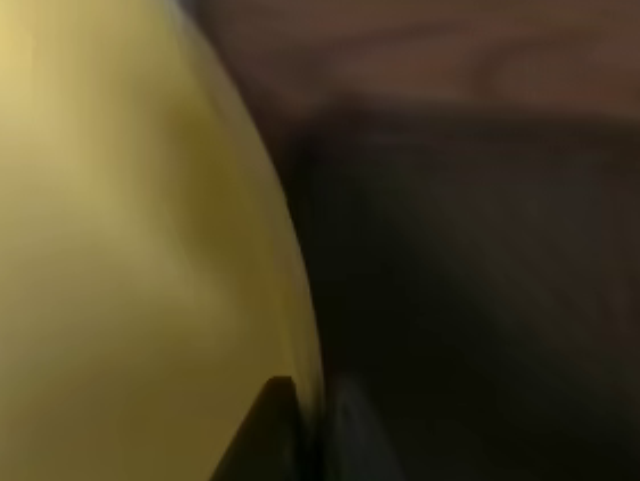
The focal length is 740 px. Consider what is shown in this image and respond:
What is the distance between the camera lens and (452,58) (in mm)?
401

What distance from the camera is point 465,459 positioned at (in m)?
0.301

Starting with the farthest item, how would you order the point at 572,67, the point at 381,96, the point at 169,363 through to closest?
the point at 572,67 → the point at 381,96 → the point at 169,363

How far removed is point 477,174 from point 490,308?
0.071 m

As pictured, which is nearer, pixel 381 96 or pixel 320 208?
pixel 320 208

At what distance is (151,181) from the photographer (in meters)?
0.132

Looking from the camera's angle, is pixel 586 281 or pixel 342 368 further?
pixel 586 281

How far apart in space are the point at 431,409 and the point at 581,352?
0.074m

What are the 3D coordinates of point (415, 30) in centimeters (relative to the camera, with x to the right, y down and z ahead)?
(5.4, -11.8, 40.8)

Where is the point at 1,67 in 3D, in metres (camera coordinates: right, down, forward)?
(-0.060, -0.033, 0.135)

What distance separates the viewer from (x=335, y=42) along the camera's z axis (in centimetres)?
39.6

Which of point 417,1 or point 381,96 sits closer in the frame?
point 381,96

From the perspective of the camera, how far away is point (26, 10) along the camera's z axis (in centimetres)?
12.9

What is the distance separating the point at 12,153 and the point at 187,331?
49 millimetres

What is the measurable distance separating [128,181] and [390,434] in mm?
198

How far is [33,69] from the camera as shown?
133 mm

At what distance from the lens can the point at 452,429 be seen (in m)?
0.305

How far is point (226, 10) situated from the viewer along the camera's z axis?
39.7 cm

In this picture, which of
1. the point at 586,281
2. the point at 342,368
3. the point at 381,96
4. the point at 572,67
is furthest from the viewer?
the point at 572,67

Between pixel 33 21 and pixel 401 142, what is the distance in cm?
25.7

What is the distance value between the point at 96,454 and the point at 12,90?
0.234ft

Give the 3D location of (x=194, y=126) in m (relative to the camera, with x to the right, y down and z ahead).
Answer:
(-0.021, -0.020, 0.125)

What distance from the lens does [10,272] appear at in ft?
0.487
